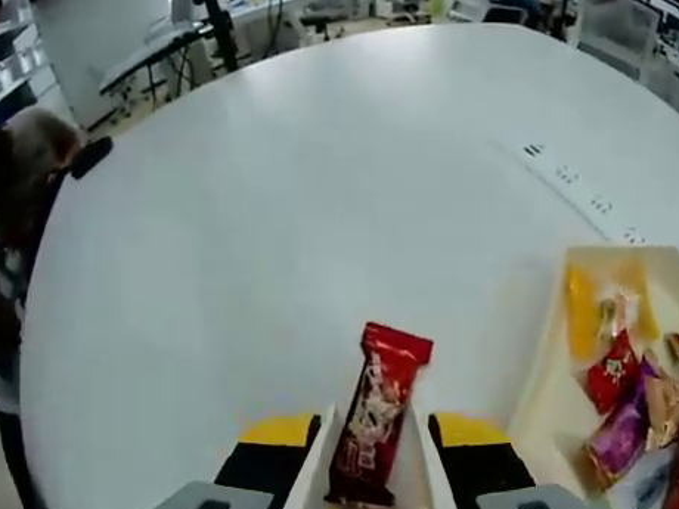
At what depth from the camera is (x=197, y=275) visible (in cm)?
21.6

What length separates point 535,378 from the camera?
132 mm

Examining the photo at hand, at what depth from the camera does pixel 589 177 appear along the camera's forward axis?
218 millimetres

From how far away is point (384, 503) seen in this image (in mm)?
105

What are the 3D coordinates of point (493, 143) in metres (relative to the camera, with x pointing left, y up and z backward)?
(-0.143, 0.107, -0.257)

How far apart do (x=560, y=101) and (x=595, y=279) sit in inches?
12.56

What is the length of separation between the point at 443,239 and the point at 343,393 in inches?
4.62

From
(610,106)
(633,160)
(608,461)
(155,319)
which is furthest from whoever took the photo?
(610,106)

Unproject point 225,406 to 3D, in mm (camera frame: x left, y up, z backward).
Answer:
(68, -85, -156)

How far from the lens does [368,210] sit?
0.739 ft

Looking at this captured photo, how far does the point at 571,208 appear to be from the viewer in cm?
19.9

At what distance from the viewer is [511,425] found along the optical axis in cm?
12.1

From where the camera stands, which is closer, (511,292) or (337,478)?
(337,478)

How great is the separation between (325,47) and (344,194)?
43.6cm

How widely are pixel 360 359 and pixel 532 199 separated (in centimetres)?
17.9

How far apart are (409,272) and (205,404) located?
5.87 inches

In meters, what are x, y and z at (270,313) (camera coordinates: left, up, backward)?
(0.043, -0.036, -0.187)

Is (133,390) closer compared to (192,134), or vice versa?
(133,390)

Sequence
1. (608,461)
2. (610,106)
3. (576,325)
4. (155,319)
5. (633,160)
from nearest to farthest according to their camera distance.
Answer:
1. (608,461)
2. (576,325)
3. (155,319)
4. (633,160)
5. (610,106)

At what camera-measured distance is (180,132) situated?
0.376 m

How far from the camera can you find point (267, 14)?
141.8 centimetres

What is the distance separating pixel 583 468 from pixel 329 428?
135mm

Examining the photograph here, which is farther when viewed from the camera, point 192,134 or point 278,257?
point 192,134
